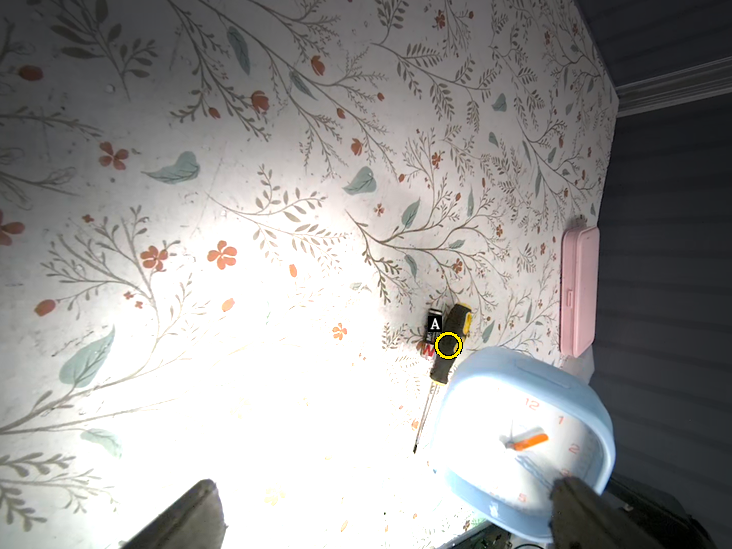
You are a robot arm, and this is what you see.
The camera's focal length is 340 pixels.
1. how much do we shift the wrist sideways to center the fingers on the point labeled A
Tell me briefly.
Should be 0.066 m right.
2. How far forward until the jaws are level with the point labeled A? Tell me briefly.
Around 0.226 m to go.
